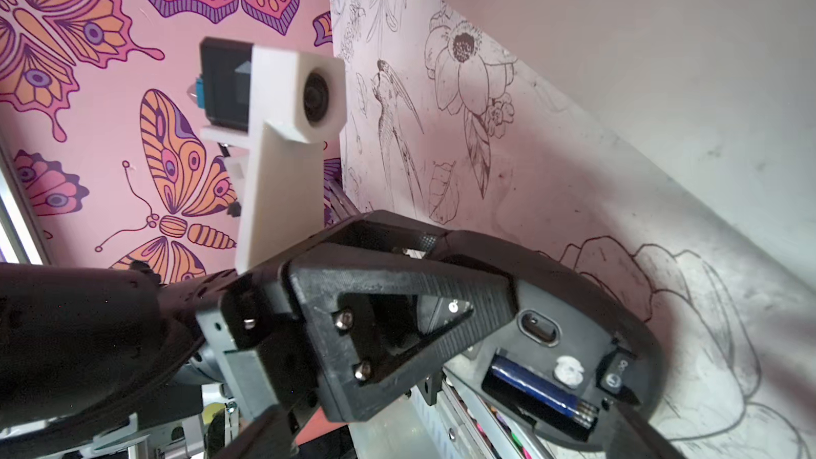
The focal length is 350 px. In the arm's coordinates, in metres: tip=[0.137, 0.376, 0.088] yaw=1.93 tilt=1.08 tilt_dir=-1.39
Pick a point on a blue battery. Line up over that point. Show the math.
Blue battery: at (513, 374)
Spot straight below the gripper: (578, 365)
Offset right in the picture ≈ -0.018 m
Offset up in the picture ≈ -0.011 m
Picture right, in the arm's axes = (cos(yaw), sin(yaw)) = (cos(1.93), sin(1.93)) = (-0.352, 0.936)
Picture up, in the arm's axes = (-sin(yaw), cos(yaw)) = (-0.936, -0.352)
Move = offset right × picture right + offset up × picture up = -0.018 × (-0.352, 0.936) + (-0.011) × (-0.936, -0.352) = (0.017, -0.013) m
Target = tip + move = (0.137, 0.376) + (0.017, -0.013) = (0.154, 0.363) m
Distance to move = √(0.017² + (-0.013)²) = 0.021 m
Lined up to begin with (within 0.02 m)? 0.021 ≥ 0.02, so no
